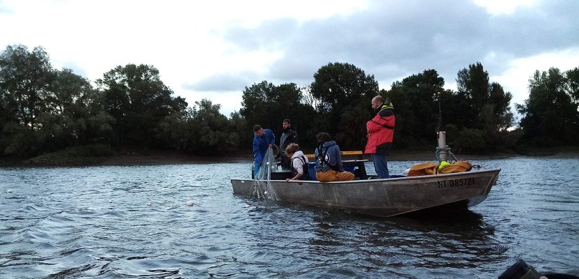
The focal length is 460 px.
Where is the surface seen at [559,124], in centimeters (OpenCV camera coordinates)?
(3966, -220, 6756)

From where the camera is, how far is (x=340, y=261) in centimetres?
634

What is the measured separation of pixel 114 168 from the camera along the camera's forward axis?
42875 millimetres

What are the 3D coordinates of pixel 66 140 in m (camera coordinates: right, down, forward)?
(-26.23, 0.12, 54.03)

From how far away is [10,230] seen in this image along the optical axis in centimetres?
913

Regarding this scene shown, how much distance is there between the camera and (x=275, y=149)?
14.6m

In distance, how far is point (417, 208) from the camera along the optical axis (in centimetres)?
908

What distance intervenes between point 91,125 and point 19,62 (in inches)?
504

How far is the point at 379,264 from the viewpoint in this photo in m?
6.13

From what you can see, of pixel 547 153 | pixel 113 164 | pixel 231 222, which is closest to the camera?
pixel 231 222

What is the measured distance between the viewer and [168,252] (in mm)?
7051

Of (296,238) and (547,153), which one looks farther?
(547,153)

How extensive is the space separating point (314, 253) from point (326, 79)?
203 ft

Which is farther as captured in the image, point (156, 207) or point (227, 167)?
point (227, 167)

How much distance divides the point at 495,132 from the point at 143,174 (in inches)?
1918

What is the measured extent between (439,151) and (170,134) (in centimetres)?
5153

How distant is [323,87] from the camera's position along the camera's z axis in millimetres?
66125

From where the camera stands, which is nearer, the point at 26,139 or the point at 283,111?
the point at 26,139

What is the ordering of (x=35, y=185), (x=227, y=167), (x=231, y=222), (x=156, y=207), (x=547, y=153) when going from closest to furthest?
1. (x=231, y=222)
2. (x=156, y=207)
3. (x=35, y=185)
4. (x=227, y=167)
5. (x=547, y=153)

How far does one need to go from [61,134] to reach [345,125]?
3469 cm

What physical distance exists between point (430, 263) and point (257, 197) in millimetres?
8599

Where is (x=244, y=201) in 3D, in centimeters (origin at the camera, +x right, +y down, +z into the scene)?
(-135, 185, 1377)

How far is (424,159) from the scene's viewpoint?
5447 cm
